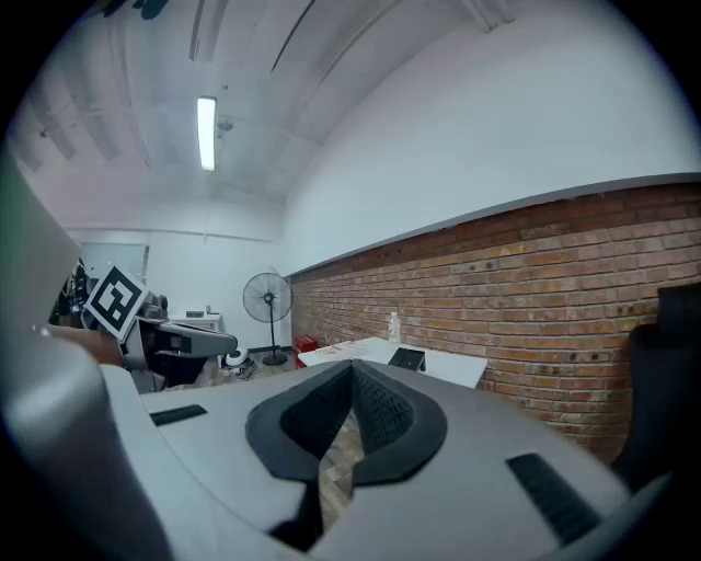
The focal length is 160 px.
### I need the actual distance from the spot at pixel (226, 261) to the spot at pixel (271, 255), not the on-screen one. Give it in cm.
My estimate is 87 centimetres.

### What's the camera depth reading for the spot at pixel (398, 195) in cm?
Estimated at 94 centimetres.

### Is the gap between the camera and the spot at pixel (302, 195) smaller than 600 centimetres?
yes

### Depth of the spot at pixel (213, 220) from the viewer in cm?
250 centimetres, roughly.

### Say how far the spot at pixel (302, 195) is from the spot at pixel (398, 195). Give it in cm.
Somewhere around 197 centimetres.

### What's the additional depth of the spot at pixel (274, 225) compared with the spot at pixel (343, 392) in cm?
Estimated 311 centimetres.

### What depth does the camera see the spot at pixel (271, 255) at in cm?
I'd estimate 314 centimetres.

